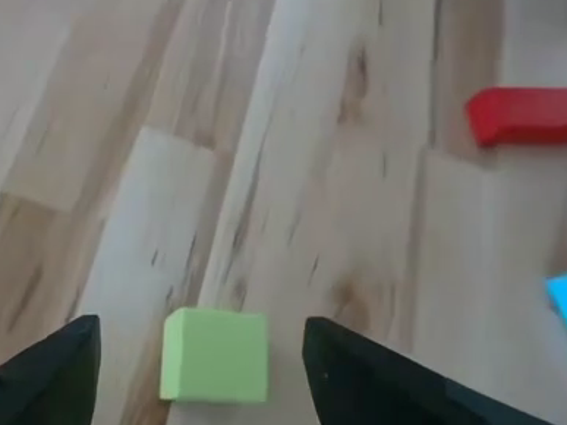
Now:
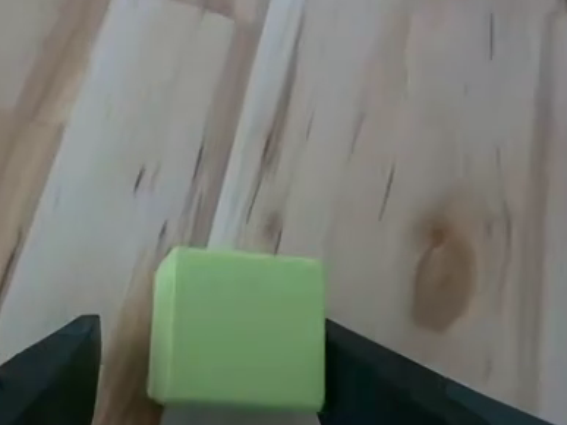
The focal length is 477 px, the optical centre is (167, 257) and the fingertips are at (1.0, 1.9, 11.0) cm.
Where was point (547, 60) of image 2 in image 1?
[420, 181]
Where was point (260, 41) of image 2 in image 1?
[233, 167]
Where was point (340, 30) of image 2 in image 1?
[285, 160]
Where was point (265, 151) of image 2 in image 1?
[235, 241]
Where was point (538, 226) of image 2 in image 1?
[412, 292]
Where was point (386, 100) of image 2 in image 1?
[314, 207]
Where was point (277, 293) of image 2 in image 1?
[243, 334]
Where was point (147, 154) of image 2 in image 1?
[159, 243]
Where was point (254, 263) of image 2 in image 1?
[229, 316]
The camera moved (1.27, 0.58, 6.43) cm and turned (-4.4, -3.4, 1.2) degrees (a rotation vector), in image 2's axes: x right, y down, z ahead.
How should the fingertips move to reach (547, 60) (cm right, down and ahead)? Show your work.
Same point in image 1: (420, 181)
Lens distortion: small
Corrected for the turn = (420, 181) rotated by (4.4, 3.4, -1.2) degrees = (460, 134)
Disparity in x = 460 - 547 = -87 px
Pixels from centre = 460 - 167 = 293 px
Depth = (focal length · move right - pixels from centre · move ahead) / disparity = (477 · 1.27 - 293 · 6.43) / (-87) = (605.79 - 1883.99) / (-87) = -1278.2 / (-87) = 14.7 cm
Right of the camera ≈ 11.9 cm
Down from the camera ≈ -6.1 cm
From the fingertips = (right, down, depth) - fingertips = (11.9, -6.1, 14.7) - (1.0, 1.9, 11.0) = (10.9, -8.0, 3.7) cm
Is that point where the fingertips would close? no
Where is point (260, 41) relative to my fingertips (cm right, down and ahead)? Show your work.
Same point in image 1: (233, 167)
Lens distortion: small
Corrected for the turn = (233, 167) rotated by (4.4, 3.4, -1.2) degrees = (261, 126)
Disparity in y = 126 - 41 = 85 px
Pixels from centre = 126 - 257 = -131 px
Depth = (focal length · move down - pixels from centre · move ahead) / disparity = (477 · 0.58 - (-131) · 6.43) / 85 = (276.66 - (-842.33)) / 85 = 1118.99 / 85 = 13.2 cm
Right of the camera = (x - centre x) · depth / focal length = (260 - 167) · 13.2 / 477 = 2.6 cm
Down from the camera = (y - centre y) · depth / focal length = (41 - 257) · 13.2 / 477 = -6.0 cm
From the fingertips = (right, down, depth) - fingertips = (2.6, -6.0, 13.2) - (1.0, 1.9, 11.0) = (1.6, -7.9, 2.2) cm
Is that point where the fingertips would close? no
